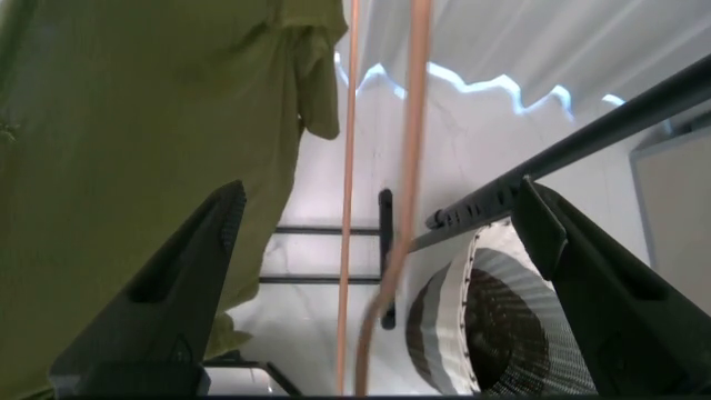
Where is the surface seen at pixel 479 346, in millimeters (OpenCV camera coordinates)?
(368, 426, 1011)

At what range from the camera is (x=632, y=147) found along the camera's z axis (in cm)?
132.1

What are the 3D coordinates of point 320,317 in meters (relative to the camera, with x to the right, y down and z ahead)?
(-0.087, 0.347, 1.031)

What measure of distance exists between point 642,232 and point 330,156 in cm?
111.6

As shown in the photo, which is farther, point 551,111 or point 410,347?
point 551,111

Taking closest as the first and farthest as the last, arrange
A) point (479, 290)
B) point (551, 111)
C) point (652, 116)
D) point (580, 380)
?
1. point (652, 116)
2. point (580, 380)
3. point (479, 290)
4. point (551, 111)

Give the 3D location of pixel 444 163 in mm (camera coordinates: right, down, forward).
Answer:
(303, -107, 1149)

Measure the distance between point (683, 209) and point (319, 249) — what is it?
116.7cm

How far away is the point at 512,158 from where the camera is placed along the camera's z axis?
1.213m

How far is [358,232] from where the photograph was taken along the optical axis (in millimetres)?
1090

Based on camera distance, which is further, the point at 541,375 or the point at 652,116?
the point at 541,375

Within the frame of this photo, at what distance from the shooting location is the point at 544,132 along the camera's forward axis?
1266 mm

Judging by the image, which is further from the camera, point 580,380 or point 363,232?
point 363,232

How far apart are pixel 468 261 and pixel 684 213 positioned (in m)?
0.976

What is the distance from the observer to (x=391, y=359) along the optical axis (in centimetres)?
102.9

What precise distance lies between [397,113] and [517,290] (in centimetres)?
64.9

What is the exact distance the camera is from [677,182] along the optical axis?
1149mm

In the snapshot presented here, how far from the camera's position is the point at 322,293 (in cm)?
104.7

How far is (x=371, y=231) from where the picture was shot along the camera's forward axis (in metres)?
1.090

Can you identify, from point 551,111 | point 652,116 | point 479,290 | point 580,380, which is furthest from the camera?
point 551,111

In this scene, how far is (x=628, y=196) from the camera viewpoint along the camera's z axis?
126.5cm

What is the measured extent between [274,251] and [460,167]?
2.103 ft

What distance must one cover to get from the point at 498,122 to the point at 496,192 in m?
0.881
